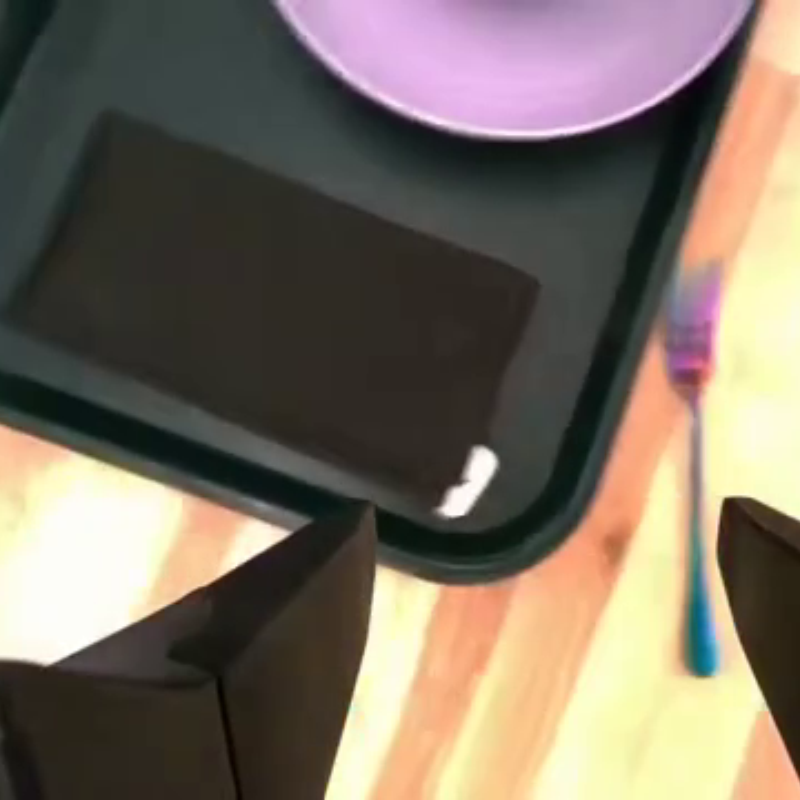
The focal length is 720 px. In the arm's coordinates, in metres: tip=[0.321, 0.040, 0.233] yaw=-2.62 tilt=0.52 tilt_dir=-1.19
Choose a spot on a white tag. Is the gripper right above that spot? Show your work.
White tag: at (467, 483)
Where the gripper would land: (476, 530)
Gap right in the image ≈ -0.005 m
Gap up in the image ≈ 0.022 m
Image right, in the arm's axes = (cos(yaw), sin(yaw)) = (cos(-2.62), sin(-2.62)) = (-0.867, -0.498)
Image up, in the arm's axes = (-sin(yaw), cos(yaw)) = (0.498, -0.867)
Move = gap right × image right + gap up × image up = -0.005 × (-0.867, -0.498) + 0.022 × (0.498, -0.867) = (0.015, -0.017) m
New position = tip + move = (0.321, 0.040) + (0.015, -0.017) = (0.336, 0.023) m
Distance to move = √(0.015² + (-0.017)²) = 0.023 m
Lined up (within 0.02 m)? 0.023 ≥ 0.02, so no
